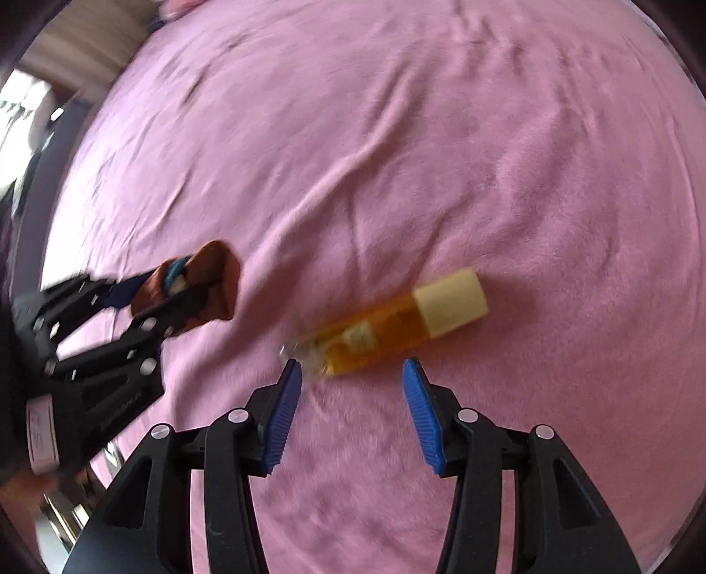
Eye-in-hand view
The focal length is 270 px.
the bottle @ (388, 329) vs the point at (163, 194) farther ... point at (163, 194)
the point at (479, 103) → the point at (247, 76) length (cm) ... 26.3
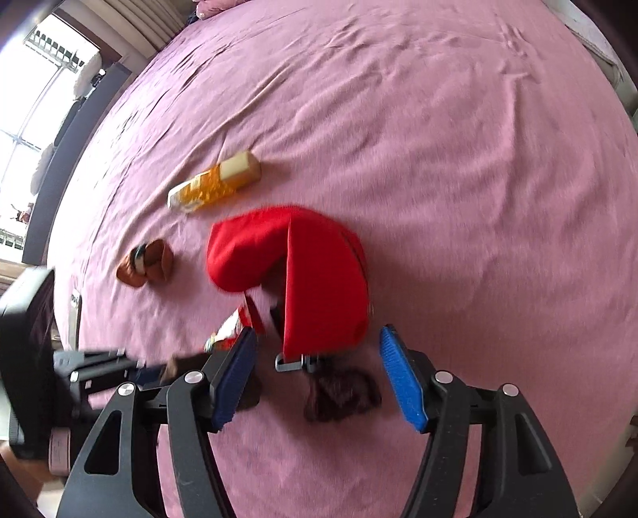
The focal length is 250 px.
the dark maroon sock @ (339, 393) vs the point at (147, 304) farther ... point at (147, 304)
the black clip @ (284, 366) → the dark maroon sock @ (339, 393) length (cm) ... 4.6
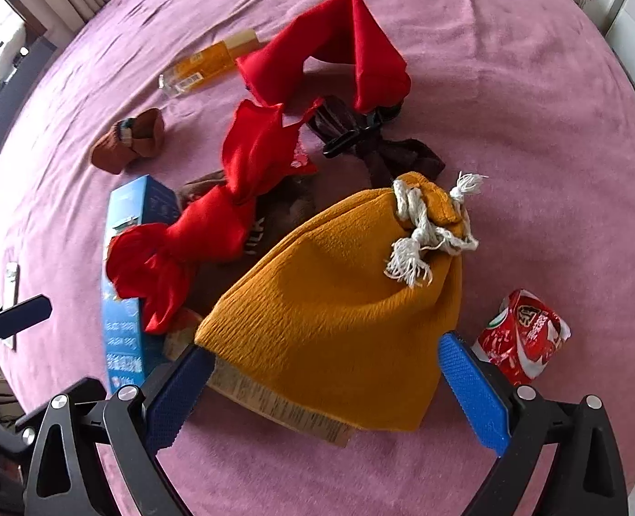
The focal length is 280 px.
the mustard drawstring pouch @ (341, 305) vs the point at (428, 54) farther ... point at (428, 54)
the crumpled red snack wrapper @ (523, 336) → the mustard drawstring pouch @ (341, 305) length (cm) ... 10.8
